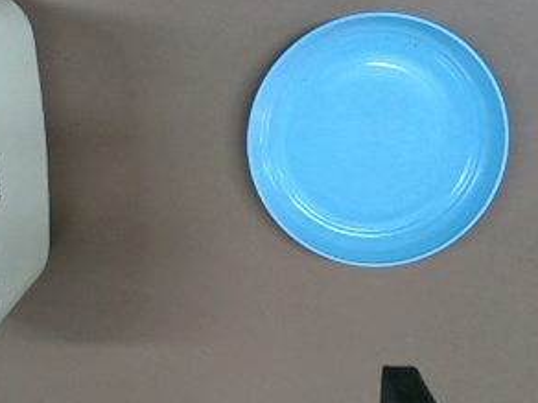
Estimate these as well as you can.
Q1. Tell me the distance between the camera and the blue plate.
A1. 55.8 cm

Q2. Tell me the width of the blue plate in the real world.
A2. 19.8 cm

